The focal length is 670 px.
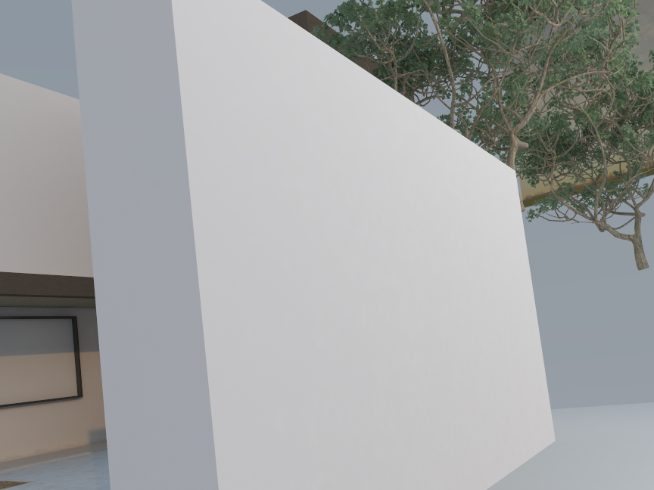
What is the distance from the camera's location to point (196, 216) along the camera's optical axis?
219 centimetres

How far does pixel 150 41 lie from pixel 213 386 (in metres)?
1.19

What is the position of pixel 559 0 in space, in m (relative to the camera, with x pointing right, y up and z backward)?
(2.46, 2.58, -7.19)

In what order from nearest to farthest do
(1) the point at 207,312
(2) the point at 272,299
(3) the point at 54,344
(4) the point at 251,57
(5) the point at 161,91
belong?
(1) the point at 207,312
(5) the point at 161,91
(2) the point at 272,299
(4) the point at 251,57
(3) the point at 54,344

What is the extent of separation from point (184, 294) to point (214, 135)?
58 centimetres

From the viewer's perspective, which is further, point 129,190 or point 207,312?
point 129,190

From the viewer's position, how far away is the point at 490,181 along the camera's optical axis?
17.0 feet

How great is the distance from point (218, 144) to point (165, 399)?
89cm

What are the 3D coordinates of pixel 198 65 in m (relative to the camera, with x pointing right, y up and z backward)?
(-0.44, 0.62, -2.36)

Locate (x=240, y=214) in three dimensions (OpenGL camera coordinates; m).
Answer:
(-0.31, 0.11, -2.40)

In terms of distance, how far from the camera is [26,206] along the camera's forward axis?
10.5m

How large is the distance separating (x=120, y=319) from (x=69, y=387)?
352 inches

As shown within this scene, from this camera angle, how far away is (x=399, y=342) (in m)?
3.30

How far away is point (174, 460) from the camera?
2.13 m

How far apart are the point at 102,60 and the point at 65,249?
9.13 m

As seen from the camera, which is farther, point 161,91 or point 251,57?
point 251,57

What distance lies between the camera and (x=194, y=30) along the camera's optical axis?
238cm

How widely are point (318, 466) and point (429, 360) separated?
1242 millimetres

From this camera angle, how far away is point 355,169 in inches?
127

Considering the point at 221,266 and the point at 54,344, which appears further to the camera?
the point at 54,344

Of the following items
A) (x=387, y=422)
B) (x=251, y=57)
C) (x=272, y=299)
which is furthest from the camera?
(x=387, y=422)

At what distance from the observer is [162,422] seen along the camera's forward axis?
217cm

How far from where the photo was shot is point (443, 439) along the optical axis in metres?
3.54
